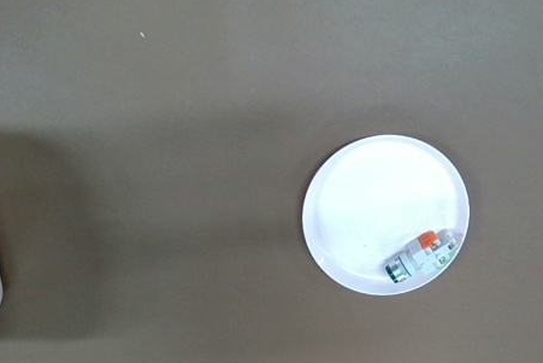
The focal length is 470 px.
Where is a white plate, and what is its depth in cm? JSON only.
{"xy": [387, 189], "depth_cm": 51.9}
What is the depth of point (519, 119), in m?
0.50
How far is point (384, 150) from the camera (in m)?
0.50
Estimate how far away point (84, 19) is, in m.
0.46
